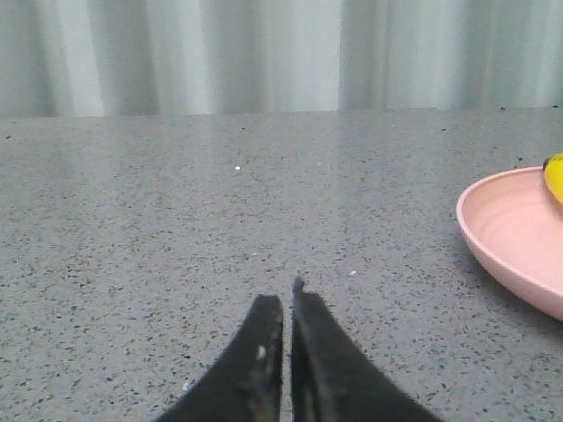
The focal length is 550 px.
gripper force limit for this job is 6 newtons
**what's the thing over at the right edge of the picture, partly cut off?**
a pink plate or shallow bowl

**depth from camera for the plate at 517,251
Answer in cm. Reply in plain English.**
32.3 cm, roughly.

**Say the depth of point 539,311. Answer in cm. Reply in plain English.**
Close to 27.7 cm.

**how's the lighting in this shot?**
fairly even and soft

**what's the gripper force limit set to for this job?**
the gripper force limit is 6 newtons.

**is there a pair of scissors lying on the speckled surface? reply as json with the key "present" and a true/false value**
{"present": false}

